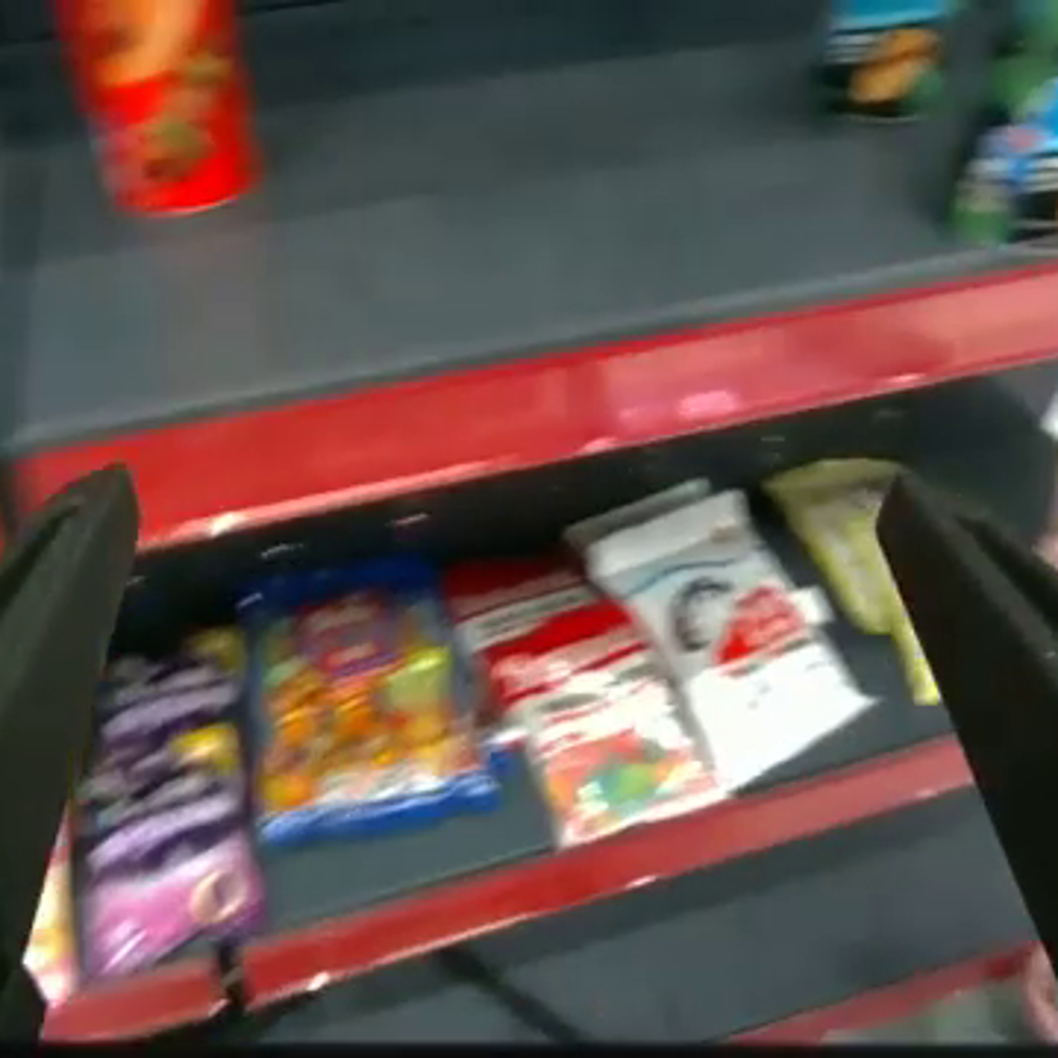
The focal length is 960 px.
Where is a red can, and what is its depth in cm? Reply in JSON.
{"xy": [160, 72], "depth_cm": 41.8}
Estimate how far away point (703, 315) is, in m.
0.371
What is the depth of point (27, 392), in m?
0.357
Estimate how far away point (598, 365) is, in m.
0.361
